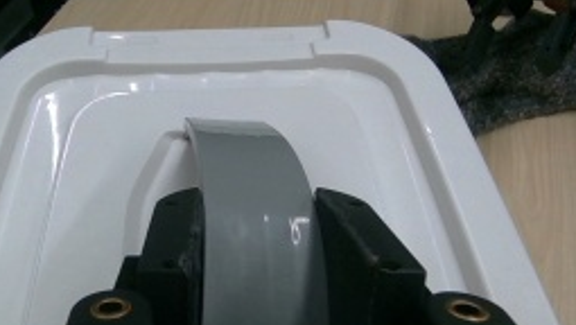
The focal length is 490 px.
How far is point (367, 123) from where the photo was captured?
173mm

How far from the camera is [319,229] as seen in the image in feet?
0.305

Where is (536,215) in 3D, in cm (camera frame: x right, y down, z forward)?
(18.6, 4.1, 40.0)

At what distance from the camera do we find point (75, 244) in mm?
139

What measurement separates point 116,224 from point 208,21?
475 millimetres

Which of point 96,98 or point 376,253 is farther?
point 96,98

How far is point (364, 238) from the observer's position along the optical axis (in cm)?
8.1

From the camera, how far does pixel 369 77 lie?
19.0cm

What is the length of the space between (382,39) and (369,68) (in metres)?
0.015

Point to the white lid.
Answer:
(64, 183)

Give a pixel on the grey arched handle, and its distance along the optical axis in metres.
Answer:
(256, 253), 0.085 metres

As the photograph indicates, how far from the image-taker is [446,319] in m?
0.069

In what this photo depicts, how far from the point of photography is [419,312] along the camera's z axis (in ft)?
0.241

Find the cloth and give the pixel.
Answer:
[529, 84]

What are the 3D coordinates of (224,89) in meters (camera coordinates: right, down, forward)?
(-0.023, -0.026, 0.178)

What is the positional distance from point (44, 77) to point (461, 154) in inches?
5.70

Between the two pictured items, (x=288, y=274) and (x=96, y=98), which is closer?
(x=288, y=274)

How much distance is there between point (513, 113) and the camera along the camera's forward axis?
1.499 feet

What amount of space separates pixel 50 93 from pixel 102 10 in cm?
48.2

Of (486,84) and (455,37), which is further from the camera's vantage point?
(455,37)
